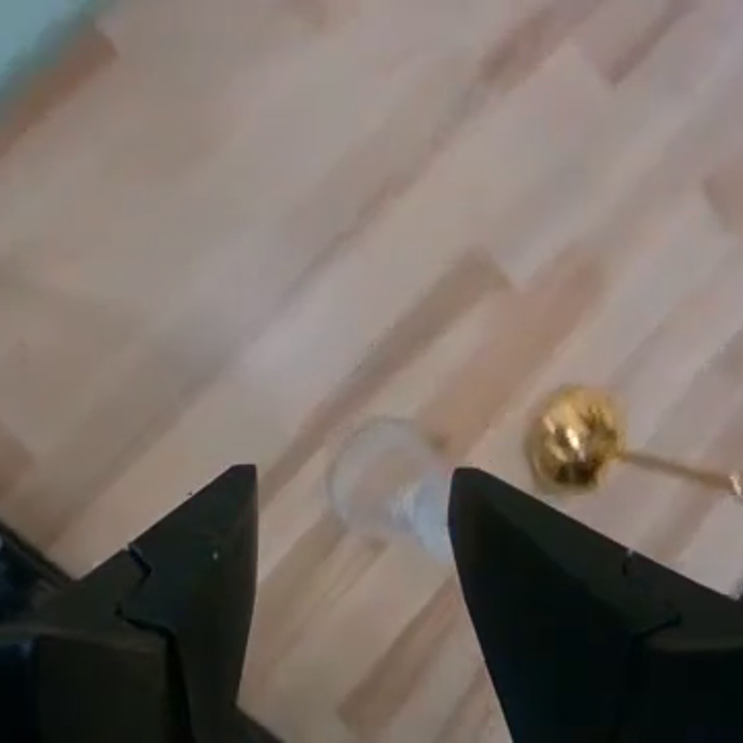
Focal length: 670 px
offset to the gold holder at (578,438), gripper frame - Right: 0.156 metres, down: 0.113 metres and forward: 0.263 metres.
